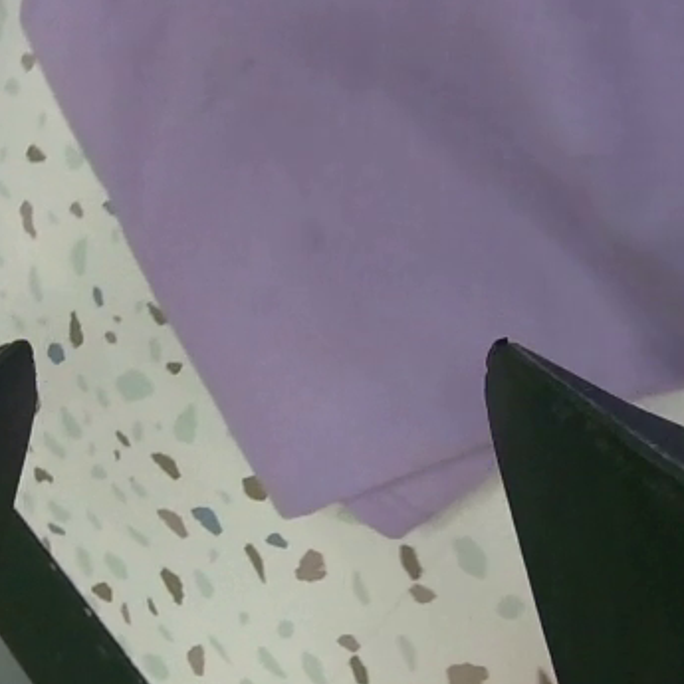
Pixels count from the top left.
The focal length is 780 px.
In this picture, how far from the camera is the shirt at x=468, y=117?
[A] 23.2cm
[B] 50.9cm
[A] 23.2cm
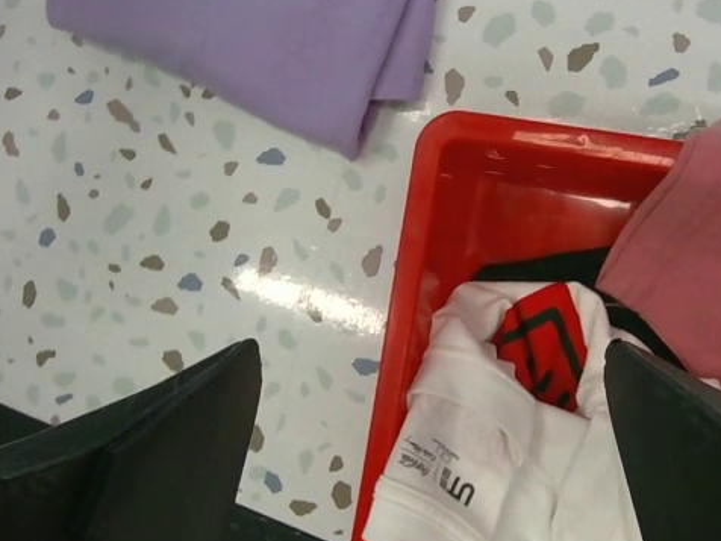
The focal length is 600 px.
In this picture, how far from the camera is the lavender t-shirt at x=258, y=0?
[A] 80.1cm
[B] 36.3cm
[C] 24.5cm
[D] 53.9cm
[B] 36.3cm
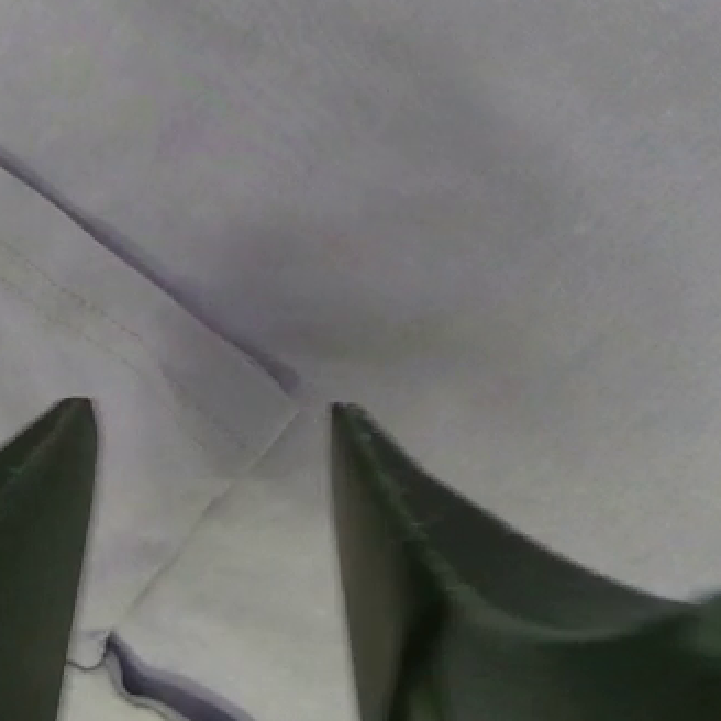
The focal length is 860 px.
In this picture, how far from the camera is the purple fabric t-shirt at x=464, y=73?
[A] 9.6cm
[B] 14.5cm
[B] 14.5cm
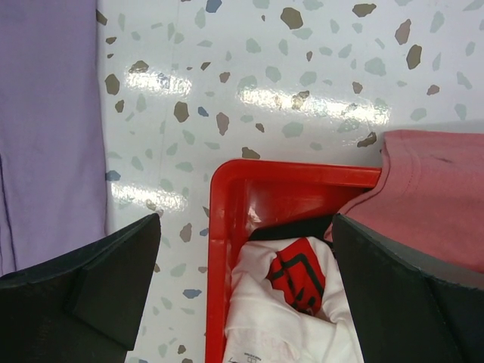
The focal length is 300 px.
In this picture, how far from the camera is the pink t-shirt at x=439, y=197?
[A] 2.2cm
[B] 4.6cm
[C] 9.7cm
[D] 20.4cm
[D] 20.4cm
